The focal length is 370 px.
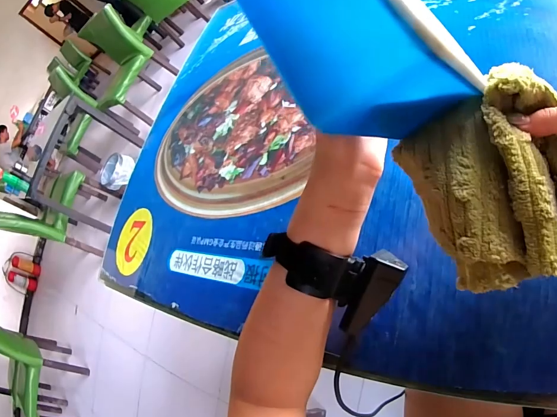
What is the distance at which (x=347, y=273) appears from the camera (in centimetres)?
28.5

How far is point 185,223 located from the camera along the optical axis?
54.2 centimetres

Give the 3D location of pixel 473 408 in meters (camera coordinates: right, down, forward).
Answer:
(0.246, 0.271, 0.384)

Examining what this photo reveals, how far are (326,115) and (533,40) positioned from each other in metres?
0.334

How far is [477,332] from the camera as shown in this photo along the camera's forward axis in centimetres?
25.0

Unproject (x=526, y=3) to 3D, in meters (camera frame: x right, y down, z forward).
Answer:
(0.299, -0.275, 0.335)

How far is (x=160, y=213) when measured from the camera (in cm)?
60.0

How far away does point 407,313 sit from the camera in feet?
0.964

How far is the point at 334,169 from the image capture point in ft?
0.846

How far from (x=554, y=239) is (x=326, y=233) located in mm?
159

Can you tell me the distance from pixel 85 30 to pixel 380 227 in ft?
9.748

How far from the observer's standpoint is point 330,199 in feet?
0.858

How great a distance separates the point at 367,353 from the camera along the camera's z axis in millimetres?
302

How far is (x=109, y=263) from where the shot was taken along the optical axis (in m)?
0.662

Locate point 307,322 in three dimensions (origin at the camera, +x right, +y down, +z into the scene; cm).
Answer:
(2.1, 9.0, 27.9)
